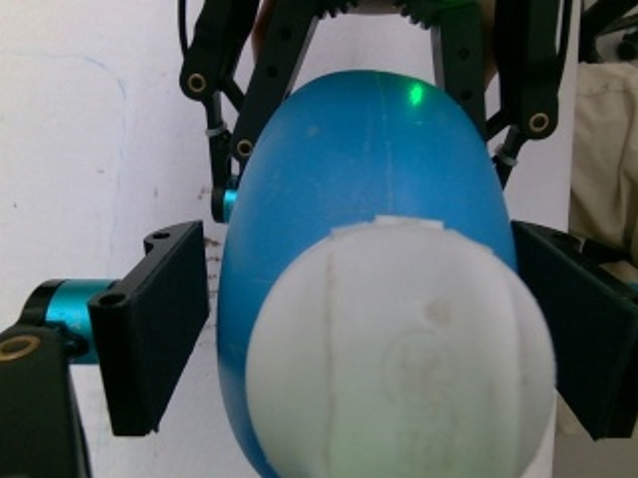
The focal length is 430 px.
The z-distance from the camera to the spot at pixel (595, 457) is 75.0 cm.
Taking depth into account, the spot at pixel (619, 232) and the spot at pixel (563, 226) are 19.9 cm apart.
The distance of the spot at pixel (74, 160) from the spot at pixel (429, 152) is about 27.7 cm.
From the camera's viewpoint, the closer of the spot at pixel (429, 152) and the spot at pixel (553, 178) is the spot at pixel (429, 152).
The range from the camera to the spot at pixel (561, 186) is 28.8 cm.
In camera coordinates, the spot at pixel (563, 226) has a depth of 28.7 cm.
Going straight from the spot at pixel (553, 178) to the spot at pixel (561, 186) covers 0.7 cm.
